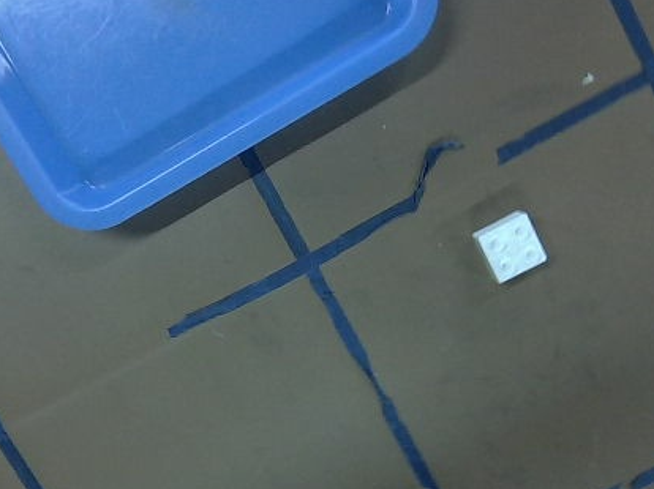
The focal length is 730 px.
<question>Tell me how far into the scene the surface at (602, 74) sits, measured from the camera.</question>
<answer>0.459 m</answer>
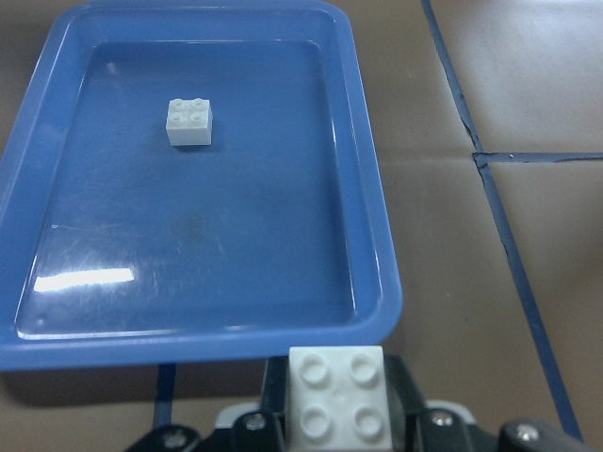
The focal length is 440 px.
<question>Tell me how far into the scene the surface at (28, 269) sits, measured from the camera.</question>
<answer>0.294 m</answer>
